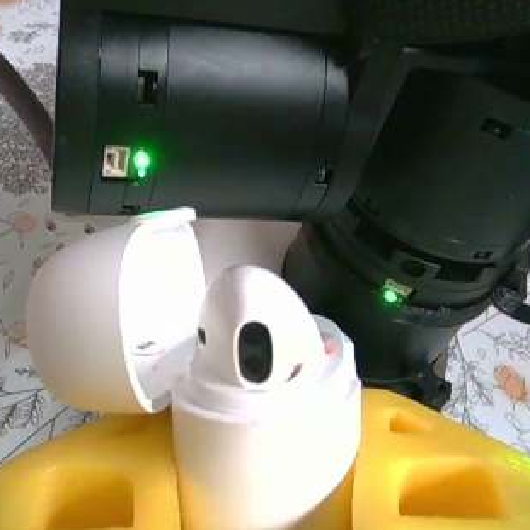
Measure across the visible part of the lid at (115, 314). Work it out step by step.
Real span ≈ 1.9 cm
Opposite edges: (108, 229), (124, 413)
Span in the image = √((124 - 108)² + (413 - 229)²) = 185 px
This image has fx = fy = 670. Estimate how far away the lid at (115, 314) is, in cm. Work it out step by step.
Distance from the camera = focal length · real span / span in the image = 670 · 1.9 / 185 = 6.9 cm
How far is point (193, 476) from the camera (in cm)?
6.7
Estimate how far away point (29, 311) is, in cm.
7.1
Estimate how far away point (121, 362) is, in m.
0.065
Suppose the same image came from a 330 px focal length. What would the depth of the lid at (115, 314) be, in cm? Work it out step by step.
Distance from the camera = focal length · real span / span in the image = 330 · 1.9 / 185 = 3.4 cm
